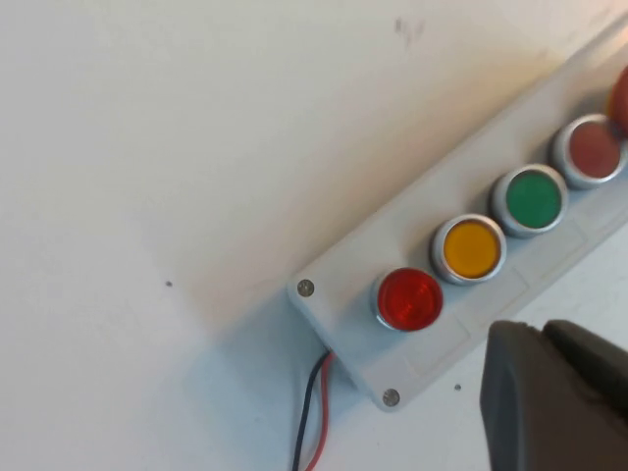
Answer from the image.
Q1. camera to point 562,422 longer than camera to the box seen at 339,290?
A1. no

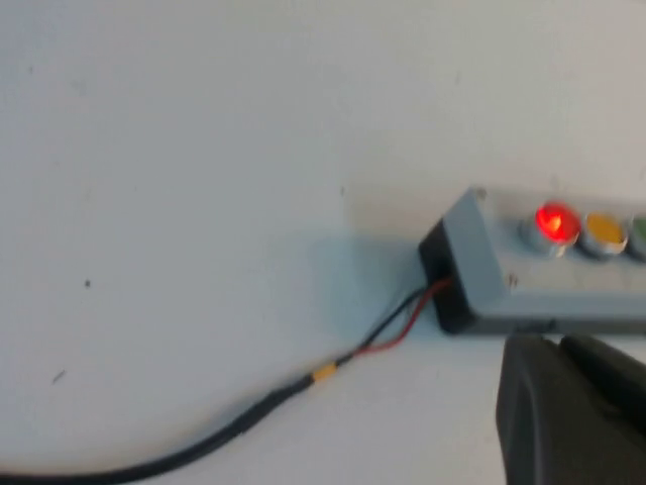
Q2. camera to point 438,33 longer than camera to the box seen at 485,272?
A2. yes

